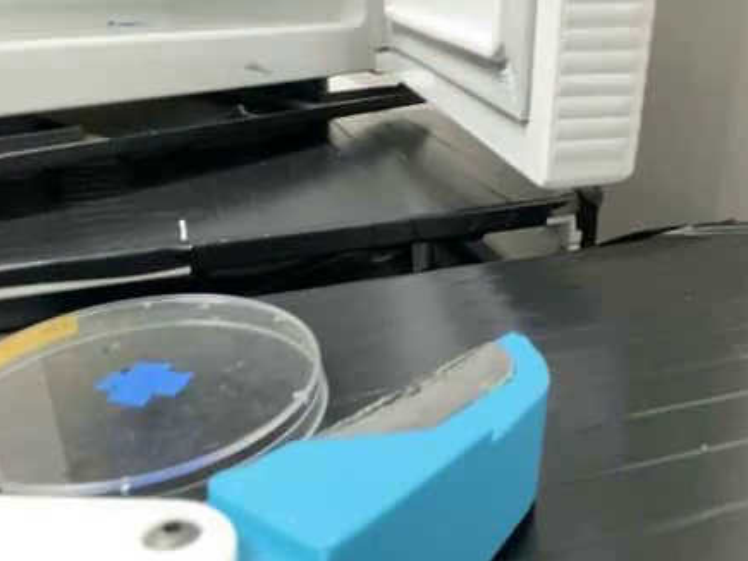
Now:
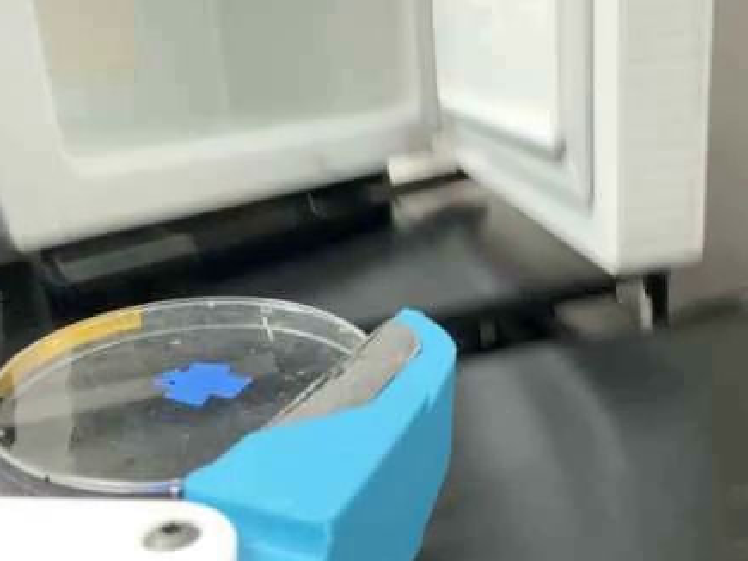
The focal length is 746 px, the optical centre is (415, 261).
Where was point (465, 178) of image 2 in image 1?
[405, 91]
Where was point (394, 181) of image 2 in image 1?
[333, 92]
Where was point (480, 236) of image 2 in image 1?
[416, 150]
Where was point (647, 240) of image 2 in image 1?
[578, 160]
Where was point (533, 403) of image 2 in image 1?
[453, 319]
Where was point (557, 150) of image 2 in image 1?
[497, 62]
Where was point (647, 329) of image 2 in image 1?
[572, 251]
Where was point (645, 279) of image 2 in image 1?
[578, 206]
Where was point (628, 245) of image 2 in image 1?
[558, 163]
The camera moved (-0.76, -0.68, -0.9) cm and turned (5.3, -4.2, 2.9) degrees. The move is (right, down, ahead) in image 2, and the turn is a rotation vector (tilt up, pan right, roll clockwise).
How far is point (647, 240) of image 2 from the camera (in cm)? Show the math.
In image 1: (578, 160)
Lens distortion: small
Corrected for the turn = (578, 160) rotated by (-5.3, 4.2, -2.9) degrees = (631, 219)
Shift in y = 219 − 240 = -21 px
Pixels from centre = 219 − 261 = -42 px
Depth = (focal length × move down − pixels from centre × move ahead) / shift = (746 × (-0.68) − (-42) × (-0.9)) / (-21) = (-507.28 − 37.8) / (-21) = -545.08 / (-21) = 26.0 cm
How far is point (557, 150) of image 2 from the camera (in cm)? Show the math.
In image 1: (497, 62)
Lens distortion: small
Corrected for the turn = (497, 62) rotated by (-5.3, 4.2, -2.9) degrees = (542, 128)
Shift in y = 128 − 150 = -22 px
Pixels from centre = 128 − 261 = -133 px
Depth = (focal length × move down − pixels from centre × move ahead) / shift = (746 × (-0.68) − (-133) × (-0.9)) / (-22) = (-507.28 − 119.7) / (-22) = -626.98 / (-22) = 28.5 cm
